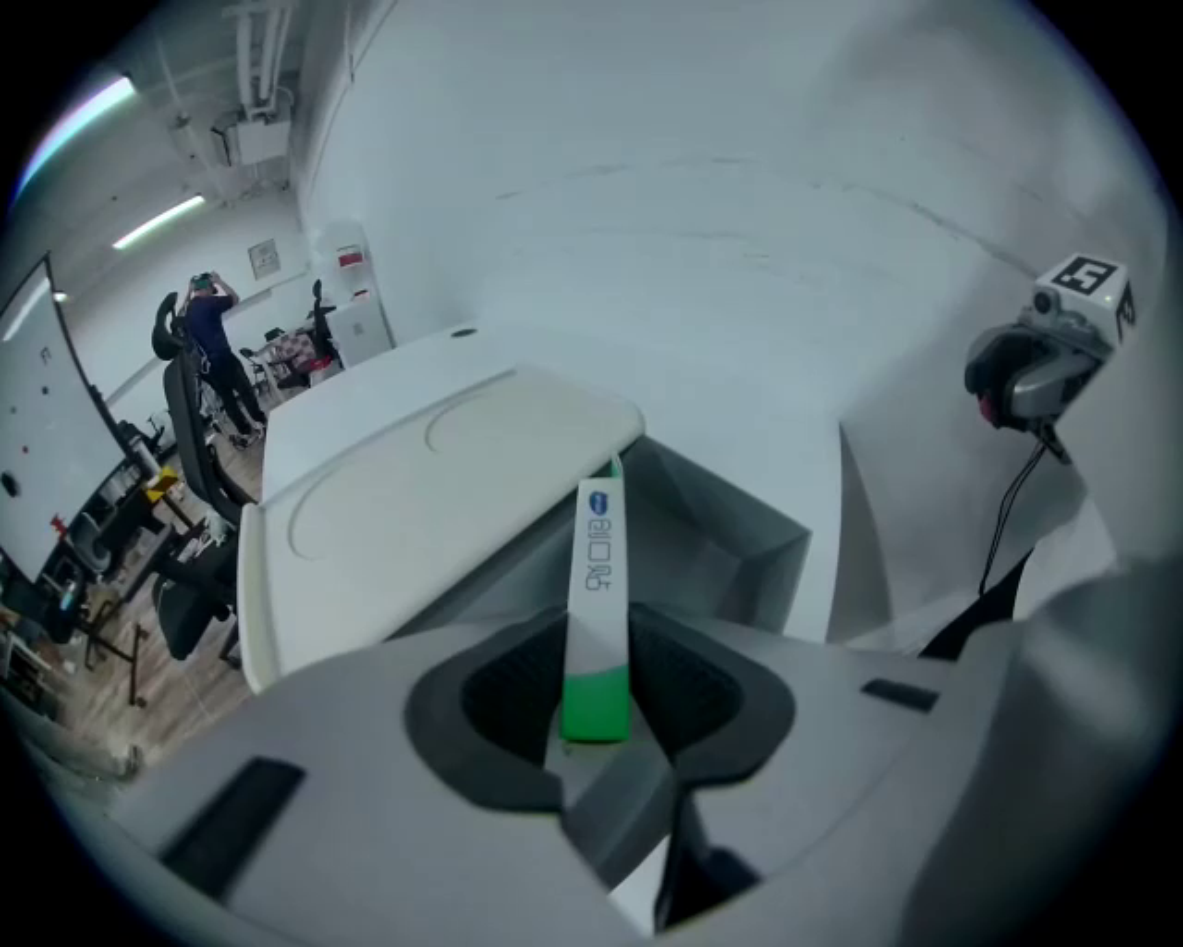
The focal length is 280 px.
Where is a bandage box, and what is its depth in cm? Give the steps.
Pixel: (597, 609)
Opposite edges: (567, 598), (626, 600)
Apparent size = √((626 − 567)² + (600 − 598)²) = 59 px
Real size ≈ 2.2 cm
Distance = focal length × real size ÷ apparent size = 280 × 2.2 ÷ 59 = 10.4 cm
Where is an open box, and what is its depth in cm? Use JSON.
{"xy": [723, 542], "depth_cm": 18.0}
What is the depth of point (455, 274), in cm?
68.4
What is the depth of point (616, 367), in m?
0.428
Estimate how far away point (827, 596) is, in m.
0.157
